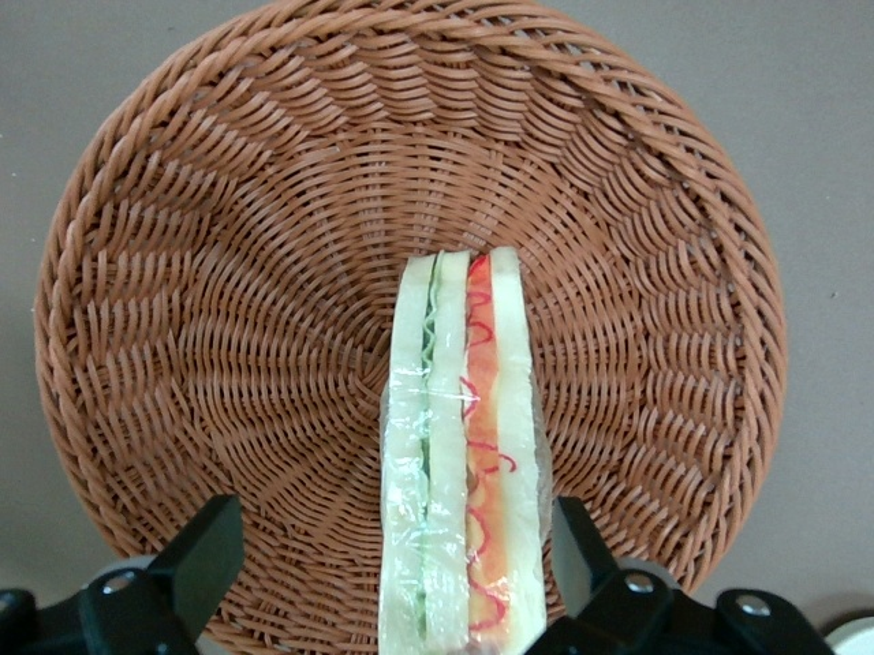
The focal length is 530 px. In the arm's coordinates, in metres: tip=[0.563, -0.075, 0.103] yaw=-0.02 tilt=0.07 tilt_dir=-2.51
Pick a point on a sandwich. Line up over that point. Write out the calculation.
Sandwich: pixel (458, 463)
Where the gripper would land: (403, 495)
Gap right in the image ~ 0.017 m
Gap up in the image ~ 0.007 m
Image right, in the arm's axes = (cos(yaw), sin(yaw)) = (cos(-0.02), sin(-0.02)) = (1.000, -0.020)
Image up, in the arm's axes = (-sin(yaw), cos(yaw)) = (0.020, 1.000)
Move = gap right * image right + gap up * image up = 0.017 * (1.000, -0.020) + 0.007 * (0.020, 1.000) = (0.017, 0.007) m
Target = tip + move = (0.563, -0.075) + (0.017, 0.007) = (0.580, -0.068) m
Distance to move = sqrt(0.017**2 + 0.007**2) = 0.018 m
Lined up to begin with (within 0.02 m)? 0.018 < 0.02, so yes
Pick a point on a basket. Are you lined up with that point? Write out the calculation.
Basket: pixel (205, 273)
Where the gripper would land: (403, 495)
Gap right in the image ~ -0.101 m
Gap up in the image ~ 0.063 m
Image right, in the arm's axes = (cos(yaw), sin(yaw)) = (cos(-0.02), sin(-0.02)) = (1.000, -0.020)
Image up, in the arm's axes = (-sin(yaw), cos(yaw)) = (0.020, 1.000)
Move = gap right * image right + gap up * image up = -0.101 * (1.000, -0.020) + 0.063 * (0.020, 1.000) = (-0.100, 0.065) m
Target = tip + move = (0.563, -0.075) + (-0.100, 0.065) = (0.463, -0.010) m
Distance to move = sqrt((-0.100)**2 + 0.065**2) = 0.119 m
Lined up (within 0.02 m)? 0.119 >= 0.02, so no
